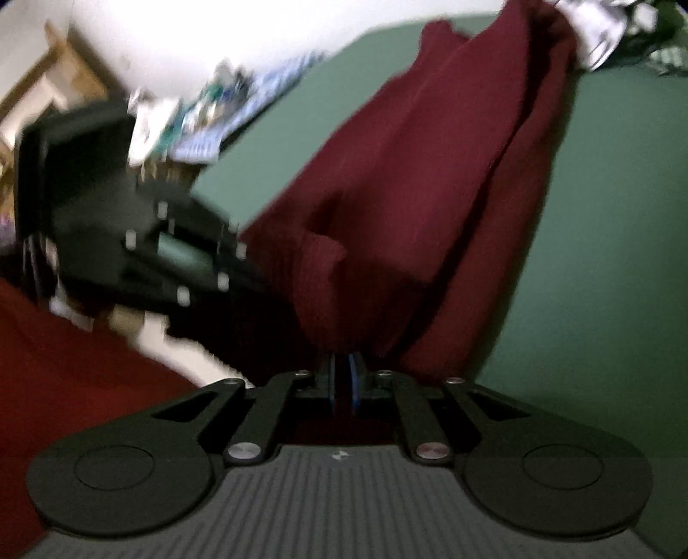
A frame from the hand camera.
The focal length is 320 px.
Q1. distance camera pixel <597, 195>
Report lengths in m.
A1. I'd estimate 0.178 m.

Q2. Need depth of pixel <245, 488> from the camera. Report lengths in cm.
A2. Maybe 4.6 cm.

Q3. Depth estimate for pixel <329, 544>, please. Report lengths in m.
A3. About 0.036 m.

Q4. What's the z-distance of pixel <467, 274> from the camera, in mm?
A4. Pixel <467, 274> sits about 185 mm away.

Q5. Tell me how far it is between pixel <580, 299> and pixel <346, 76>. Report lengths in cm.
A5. approx 58.9 cm

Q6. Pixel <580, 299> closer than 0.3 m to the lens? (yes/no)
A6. yes

